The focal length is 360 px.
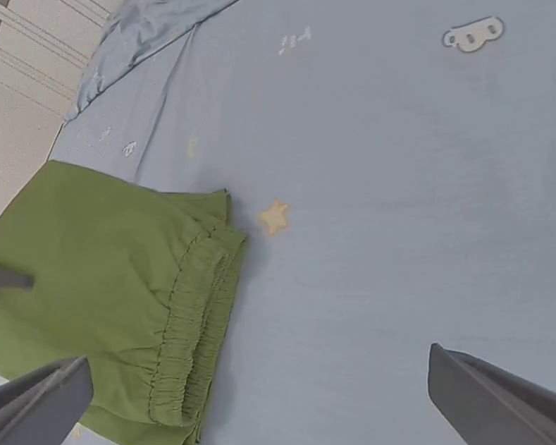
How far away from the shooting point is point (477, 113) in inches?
9.62

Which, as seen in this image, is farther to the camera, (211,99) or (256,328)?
(211,99)

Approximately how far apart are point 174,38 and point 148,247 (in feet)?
2.000

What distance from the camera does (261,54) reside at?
0.467 metres

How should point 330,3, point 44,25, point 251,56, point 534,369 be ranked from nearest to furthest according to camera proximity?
1. point 534,369
2. point 330,3
3. point 251,56
4. point 44,25

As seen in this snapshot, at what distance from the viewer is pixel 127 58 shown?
86.4 cm

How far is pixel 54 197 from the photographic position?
13.47 inches

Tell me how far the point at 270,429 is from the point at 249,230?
0.180m

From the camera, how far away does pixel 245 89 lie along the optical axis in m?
0.459

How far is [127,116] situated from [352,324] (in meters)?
0.696

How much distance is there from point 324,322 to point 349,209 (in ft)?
0.296

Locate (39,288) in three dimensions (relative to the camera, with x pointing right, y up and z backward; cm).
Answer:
(-22.5, -6.7, -30.6)

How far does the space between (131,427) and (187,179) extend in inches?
11.83

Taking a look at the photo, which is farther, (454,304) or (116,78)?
(116,78)

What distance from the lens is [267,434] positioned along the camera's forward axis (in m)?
0.266

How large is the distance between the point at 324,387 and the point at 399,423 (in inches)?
2.35

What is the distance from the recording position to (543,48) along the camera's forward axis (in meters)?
0.219

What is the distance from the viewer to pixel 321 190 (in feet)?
1.044

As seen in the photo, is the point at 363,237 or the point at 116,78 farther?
the point at 116,78

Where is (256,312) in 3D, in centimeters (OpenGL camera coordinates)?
(-1.9, -7.9, -31.7)

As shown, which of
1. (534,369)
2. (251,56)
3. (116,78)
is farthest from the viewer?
(116,78)

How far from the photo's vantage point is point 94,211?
0.340 metres

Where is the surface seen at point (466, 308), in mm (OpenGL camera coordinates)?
(115, -54, -210)
